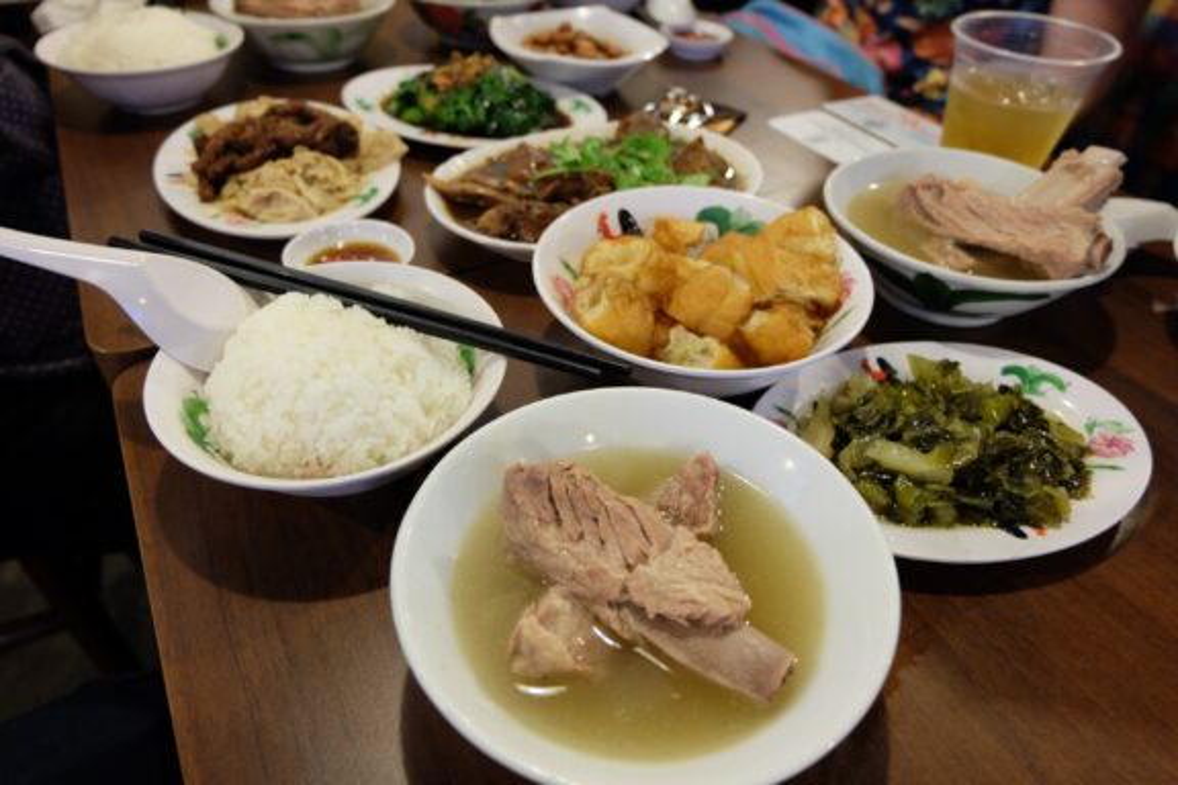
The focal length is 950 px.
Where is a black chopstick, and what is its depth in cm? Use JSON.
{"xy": [383, 305], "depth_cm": 38.7}
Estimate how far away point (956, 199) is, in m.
0.488
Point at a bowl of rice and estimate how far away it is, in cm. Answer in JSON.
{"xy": [328, 389], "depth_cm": 34.8}
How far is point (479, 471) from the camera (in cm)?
32.8
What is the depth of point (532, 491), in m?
0.320
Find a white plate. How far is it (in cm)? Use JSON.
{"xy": [1039, 387], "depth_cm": 41.8}
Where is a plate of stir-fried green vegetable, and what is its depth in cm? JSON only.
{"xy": [968, 448], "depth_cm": 36.3}
